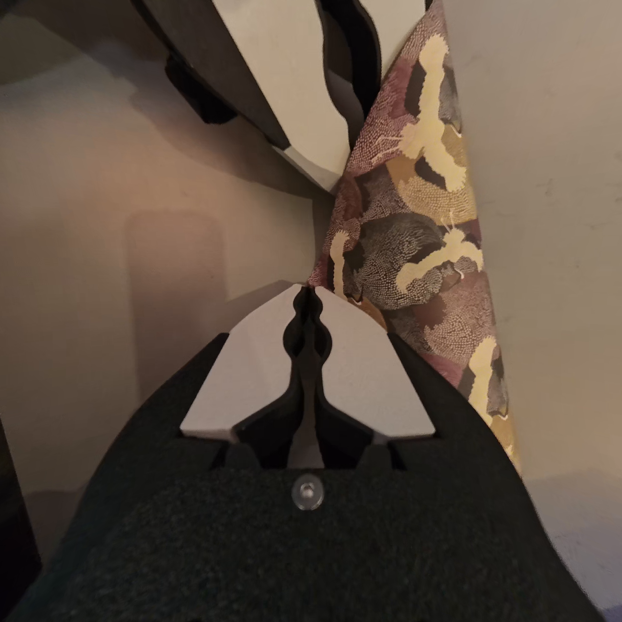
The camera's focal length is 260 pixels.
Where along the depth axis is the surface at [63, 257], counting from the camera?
14.1 cm
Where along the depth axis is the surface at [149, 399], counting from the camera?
7.0 cm
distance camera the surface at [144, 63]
13.7 cm
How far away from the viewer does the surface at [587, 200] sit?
14.7 cm
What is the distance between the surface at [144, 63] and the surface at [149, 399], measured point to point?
17.4 cm
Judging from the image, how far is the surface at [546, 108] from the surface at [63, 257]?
27.6 cm
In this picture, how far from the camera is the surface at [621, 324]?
15.0 cm
